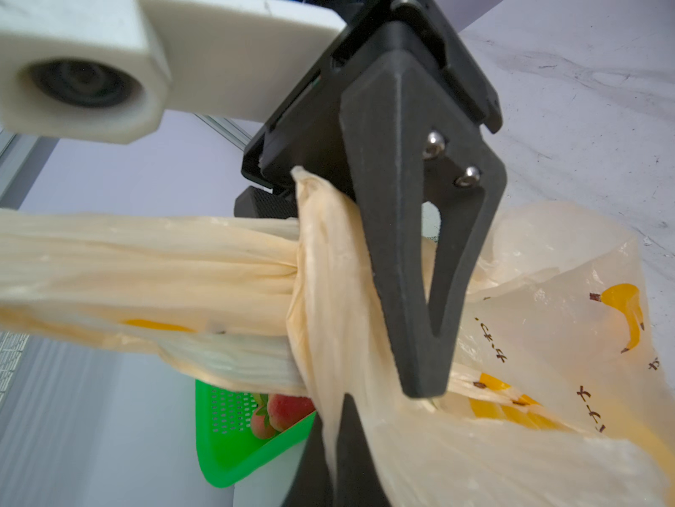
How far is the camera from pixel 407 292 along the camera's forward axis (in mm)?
73

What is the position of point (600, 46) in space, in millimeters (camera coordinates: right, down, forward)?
(319, -233, 339)

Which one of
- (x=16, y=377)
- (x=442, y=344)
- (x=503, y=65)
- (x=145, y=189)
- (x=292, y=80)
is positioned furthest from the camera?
(x=145, y=189)

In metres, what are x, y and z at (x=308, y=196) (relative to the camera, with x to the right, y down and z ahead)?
(-0.010, -0.018, 0.094)

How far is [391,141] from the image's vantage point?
0.228 feet

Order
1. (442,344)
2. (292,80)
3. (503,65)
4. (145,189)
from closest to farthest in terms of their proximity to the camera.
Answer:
(442,344), (292,80), (503,65), (145,189)

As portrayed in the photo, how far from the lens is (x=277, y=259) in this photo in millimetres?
88

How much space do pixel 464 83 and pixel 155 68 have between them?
0.087 metres

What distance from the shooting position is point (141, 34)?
6.3 cm

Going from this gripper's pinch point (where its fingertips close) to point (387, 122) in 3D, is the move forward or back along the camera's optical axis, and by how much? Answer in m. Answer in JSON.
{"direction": "back", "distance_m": 0.025}

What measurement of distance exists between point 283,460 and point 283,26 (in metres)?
0.471

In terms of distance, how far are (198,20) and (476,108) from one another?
0.281 feet

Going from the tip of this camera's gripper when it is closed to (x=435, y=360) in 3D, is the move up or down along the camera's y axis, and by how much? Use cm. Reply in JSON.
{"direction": "up", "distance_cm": 2.2}

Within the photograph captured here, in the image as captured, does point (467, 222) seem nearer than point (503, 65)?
Yes

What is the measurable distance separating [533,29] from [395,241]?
0.522 m

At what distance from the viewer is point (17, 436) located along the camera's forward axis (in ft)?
1.014

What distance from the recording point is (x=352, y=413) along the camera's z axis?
8.4cm

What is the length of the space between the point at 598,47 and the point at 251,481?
28.11 inches

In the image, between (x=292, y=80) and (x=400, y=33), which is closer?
(x=400, y=33)

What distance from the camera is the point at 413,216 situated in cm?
7.3

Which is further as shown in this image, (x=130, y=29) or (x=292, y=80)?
(x=292, y=80)

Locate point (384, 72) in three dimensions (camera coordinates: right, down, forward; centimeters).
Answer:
(1.1, -4.1, 6.9)

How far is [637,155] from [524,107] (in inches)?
5.37

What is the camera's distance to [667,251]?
245 millimetres

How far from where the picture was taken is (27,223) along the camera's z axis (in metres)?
0.070

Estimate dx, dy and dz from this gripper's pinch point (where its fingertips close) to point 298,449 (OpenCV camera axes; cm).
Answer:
(-5.4, 20.5, 30.6)

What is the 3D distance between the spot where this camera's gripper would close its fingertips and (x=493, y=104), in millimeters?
115
